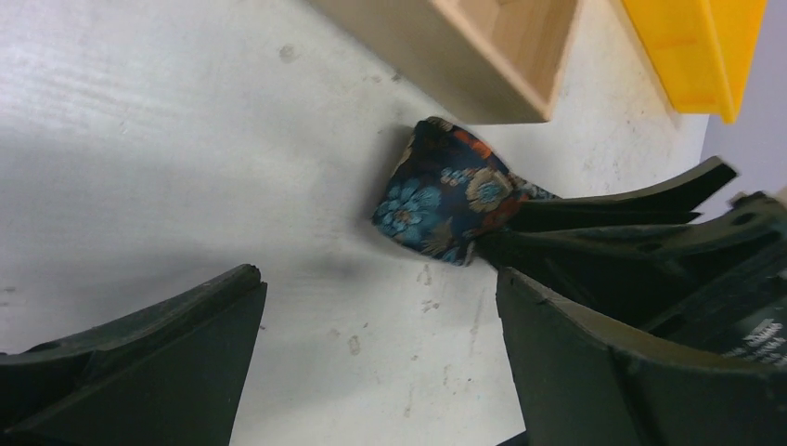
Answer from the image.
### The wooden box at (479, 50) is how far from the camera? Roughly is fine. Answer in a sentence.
In camera coordinates, the wooden box has a depth of 17 cm.

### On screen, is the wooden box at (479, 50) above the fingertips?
Yes.

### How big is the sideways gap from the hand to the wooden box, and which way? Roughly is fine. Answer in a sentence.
The side offset from the fingertips to the wooden box works out to 4 cm to the right.

